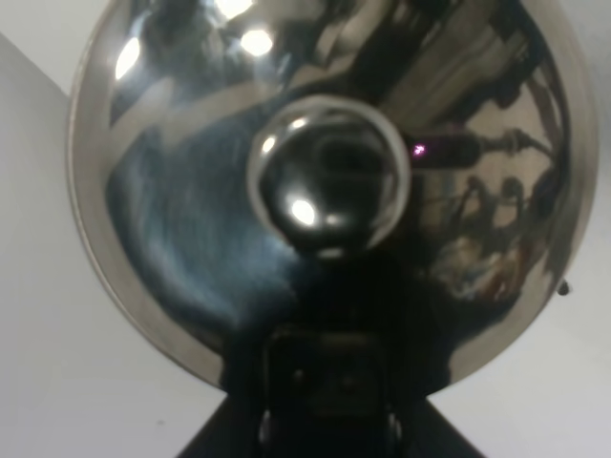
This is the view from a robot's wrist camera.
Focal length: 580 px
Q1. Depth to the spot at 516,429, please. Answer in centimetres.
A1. 38.8 cm

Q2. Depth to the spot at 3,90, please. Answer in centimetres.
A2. 43.5 cm

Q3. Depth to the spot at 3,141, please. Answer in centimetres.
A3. 43.5 cm

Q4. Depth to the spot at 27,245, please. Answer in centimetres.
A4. 41.9 cm

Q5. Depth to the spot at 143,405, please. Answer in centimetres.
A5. 39.9 cm

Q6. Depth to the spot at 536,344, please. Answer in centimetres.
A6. 31.1 cm

